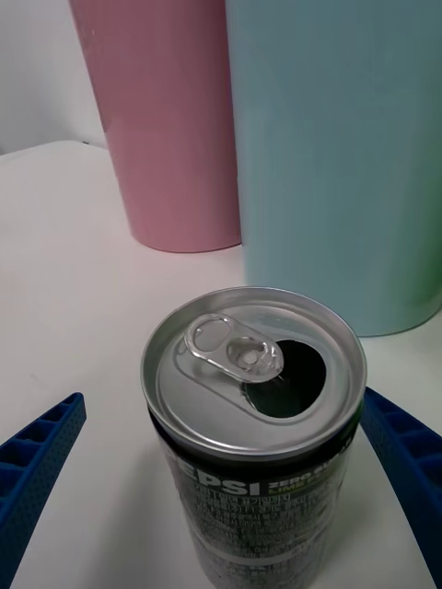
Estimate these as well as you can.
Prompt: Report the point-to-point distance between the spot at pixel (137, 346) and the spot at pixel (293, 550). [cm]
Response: 16.6

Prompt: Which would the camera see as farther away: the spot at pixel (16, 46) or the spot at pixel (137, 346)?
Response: spot at pixel (16, 46)

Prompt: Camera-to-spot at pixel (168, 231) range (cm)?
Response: 31.9

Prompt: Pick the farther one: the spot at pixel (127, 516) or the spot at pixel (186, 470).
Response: spot at pixel (127, 516)

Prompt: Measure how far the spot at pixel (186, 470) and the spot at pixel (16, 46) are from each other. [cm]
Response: 92.5

